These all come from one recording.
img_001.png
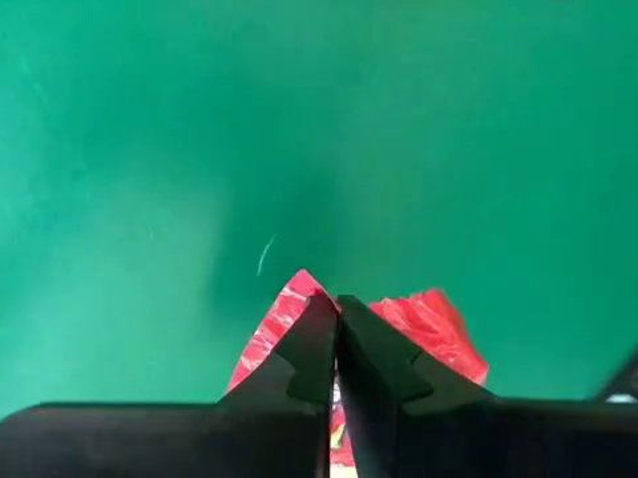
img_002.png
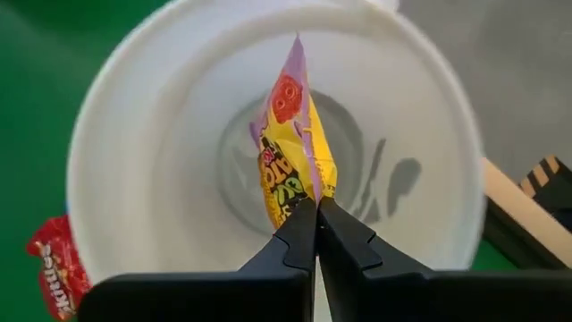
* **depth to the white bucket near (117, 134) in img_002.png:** 11 centimetres
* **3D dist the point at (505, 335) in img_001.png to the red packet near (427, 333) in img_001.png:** 12 centimetres
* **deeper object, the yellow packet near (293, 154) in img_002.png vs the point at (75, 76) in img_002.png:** The point at (75, 76) in img_002.png
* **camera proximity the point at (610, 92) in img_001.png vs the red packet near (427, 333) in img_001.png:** The red packet near (427, 333) in img_001.png
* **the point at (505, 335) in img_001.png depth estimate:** 22 centimetres
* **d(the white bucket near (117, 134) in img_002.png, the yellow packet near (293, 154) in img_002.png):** 7 centimetres
